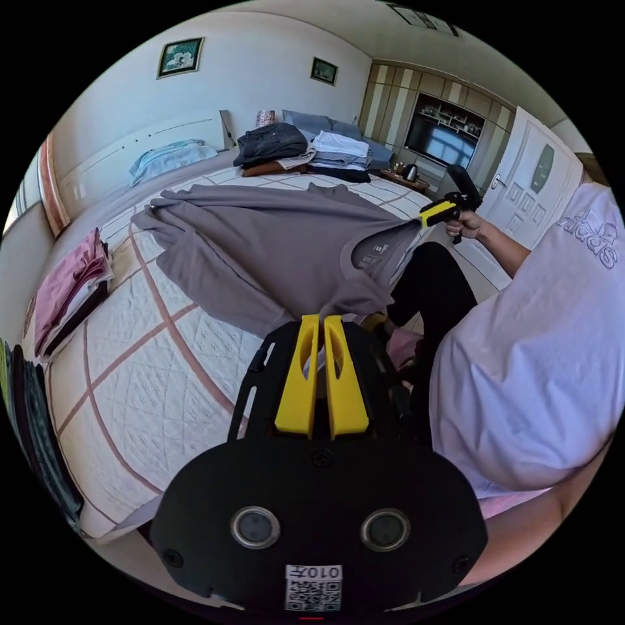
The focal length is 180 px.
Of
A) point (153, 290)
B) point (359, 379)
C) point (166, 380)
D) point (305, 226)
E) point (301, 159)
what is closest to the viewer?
point (359, 379)

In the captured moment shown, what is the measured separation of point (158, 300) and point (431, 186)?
4.350 metres

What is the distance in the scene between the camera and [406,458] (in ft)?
0.143

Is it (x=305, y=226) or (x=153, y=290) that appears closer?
(x=153, y=290)

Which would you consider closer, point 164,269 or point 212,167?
point 164,269

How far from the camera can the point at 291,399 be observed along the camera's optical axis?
71mm

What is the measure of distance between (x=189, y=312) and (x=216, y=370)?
0.320 ft

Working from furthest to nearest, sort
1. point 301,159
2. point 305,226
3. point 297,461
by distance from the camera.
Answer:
point 301,159 → point 305,226 → point 297,461

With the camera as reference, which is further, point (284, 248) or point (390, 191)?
point (390, 191)

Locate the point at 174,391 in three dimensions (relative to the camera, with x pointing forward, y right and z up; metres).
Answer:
(0.178, -0.176, -0.091)

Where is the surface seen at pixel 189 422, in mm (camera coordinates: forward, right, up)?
(174, -155, -129)

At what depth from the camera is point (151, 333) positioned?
202mm

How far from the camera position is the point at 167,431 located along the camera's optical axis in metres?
0.157

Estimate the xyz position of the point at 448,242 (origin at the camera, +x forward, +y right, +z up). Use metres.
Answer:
(1.932, 1.788, 1.019)

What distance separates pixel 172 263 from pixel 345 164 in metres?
0.833

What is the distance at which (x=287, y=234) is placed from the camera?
34.9 cm

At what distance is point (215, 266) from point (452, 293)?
0.576 metres

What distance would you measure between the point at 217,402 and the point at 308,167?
0.977 m

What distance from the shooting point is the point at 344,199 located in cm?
50.4

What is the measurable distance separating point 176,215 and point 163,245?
12.5 centimetres

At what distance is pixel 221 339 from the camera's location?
22.4 cm

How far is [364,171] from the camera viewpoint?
68.1 centimetres

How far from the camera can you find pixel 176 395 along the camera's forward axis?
0.178 meters
